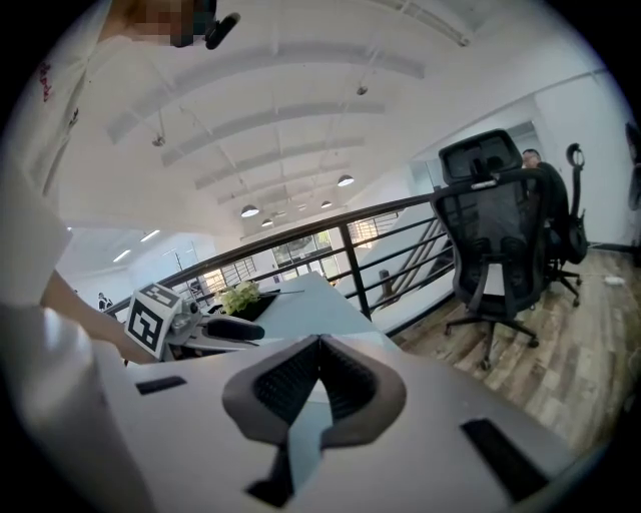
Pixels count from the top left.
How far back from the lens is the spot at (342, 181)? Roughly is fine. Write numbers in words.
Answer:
Four hundred five centimetres
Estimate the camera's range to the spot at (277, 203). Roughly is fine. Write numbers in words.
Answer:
Five hundred eighty-two centimetres
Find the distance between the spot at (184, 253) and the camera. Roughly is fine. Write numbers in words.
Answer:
Four hundred thirty-four centimetres
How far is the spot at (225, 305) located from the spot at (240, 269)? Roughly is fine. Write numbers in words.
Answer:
Five hundred eighty-three centimetres
